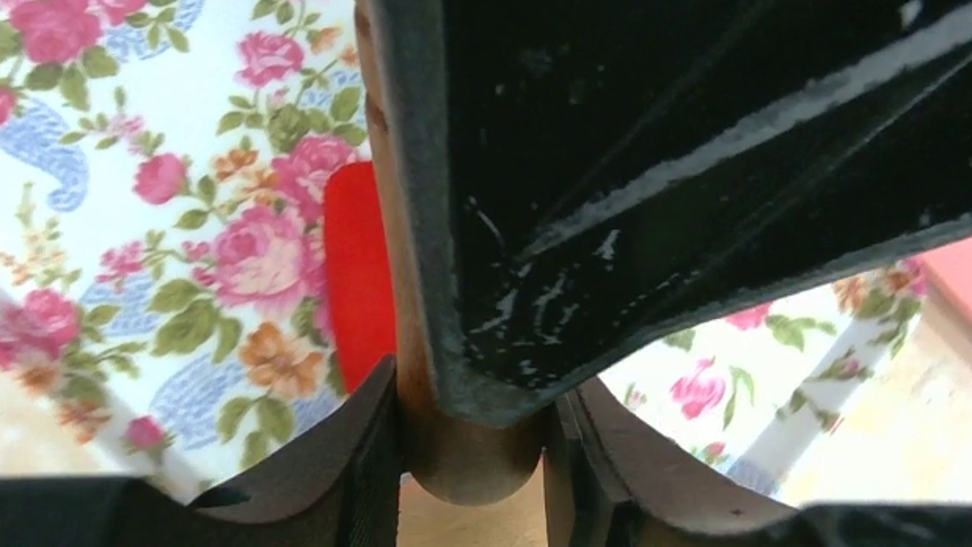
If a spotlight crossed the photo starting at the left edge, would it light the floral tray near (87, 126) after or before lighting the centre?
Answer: Before
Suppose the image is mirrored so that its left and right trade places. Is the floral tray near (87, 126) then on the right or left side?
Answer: Right
